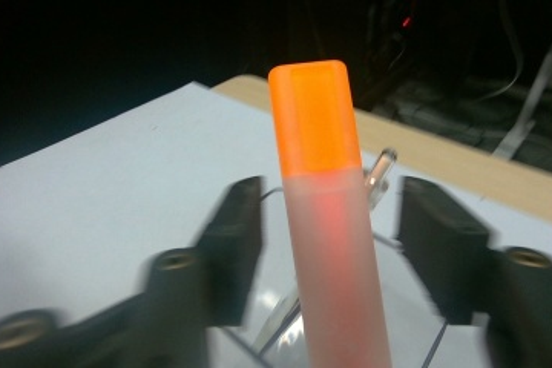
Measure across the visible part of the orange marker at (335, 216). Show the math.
True size ~ 2.2 cm
Opposite edges: (289, 223), (368, 211)
Apparent size = sqrt((368 - 289)**2 + (223 - 211)**2) = 80 px
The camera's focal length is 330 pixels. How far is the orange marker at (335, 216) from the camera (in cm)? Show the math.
Distance = focal length * true size / apparent size = 330 * 2.2 / 80 = 9.1 cm
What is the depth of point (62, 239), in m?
0.265
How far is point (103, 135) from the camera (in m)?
0.379
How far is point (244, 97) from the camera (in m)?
0.475
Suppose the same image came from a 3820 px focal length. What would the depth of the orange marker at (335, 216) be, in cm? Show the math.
Distance = focal length * true size / apparent size = 3820 * 2.2 / 80 = 105.0 cm
